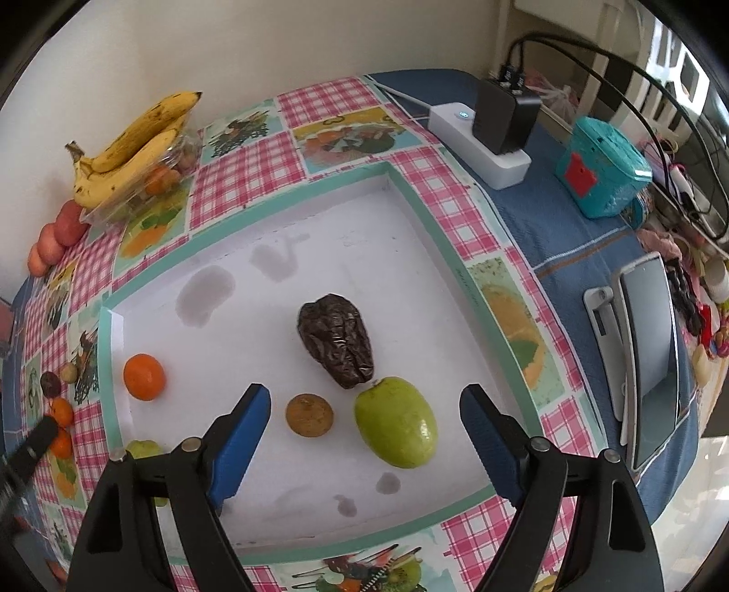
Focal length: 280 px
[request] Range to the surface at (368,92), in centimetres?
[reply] 29.6 centimetres
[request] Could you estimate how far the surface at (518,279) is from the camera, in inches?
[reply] 7.4 inches
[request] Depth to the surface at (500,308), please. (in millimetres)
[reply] 182 millimetres
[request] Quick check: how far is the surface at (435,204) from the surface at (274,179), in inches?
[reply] 5.9 inches
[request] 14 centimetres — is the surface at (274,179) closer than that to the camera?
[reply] no
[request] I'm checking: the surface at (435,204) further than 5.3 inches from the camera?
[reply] yes
